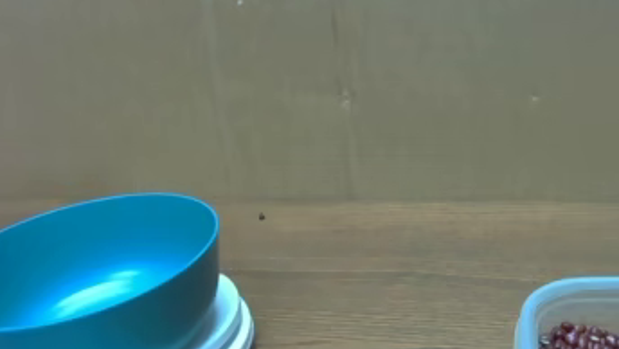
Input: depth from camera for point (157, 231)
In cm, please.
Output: 44.7 centimetres.
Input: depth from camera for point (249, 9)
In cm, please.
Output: 61.4 centimetres.
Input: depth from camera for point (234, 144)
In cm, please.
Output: 67.6 centimetres.
